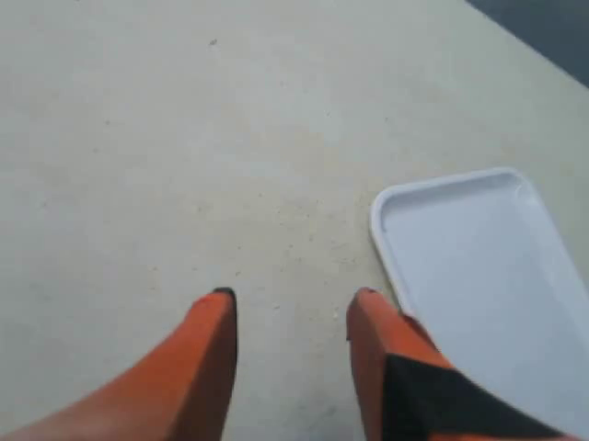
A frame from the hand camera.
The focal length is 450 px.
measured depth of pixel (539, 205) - 0.380 metres
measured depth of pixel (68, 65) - 0.236 metres
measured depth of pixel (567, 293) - 0.363 metres
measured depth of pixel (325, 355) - 0.245 metres
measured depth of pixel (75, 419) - 0.062 metres
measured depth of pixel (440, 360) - 0.084 metres
